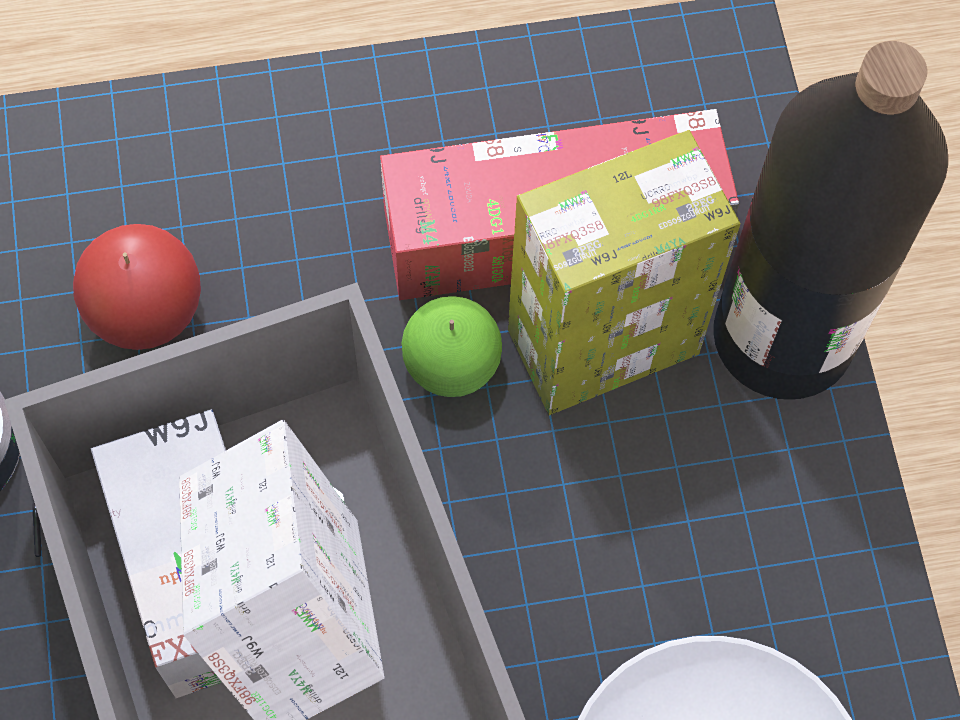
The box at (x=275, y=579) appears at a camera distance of 84.3cm.
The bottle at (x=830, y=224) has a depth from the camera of 91.6cm.
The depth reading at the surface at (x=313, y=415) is 111.7cm.
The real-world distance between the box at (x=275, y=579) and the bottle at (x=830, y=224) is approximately 32.2cm.
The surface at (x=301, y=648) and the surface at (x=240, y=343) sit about 21.9cm from each other.
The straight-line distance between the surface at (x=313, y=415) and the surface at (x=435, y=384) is 8.1cm.
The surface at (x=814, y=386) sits 111.3cm from the camera.
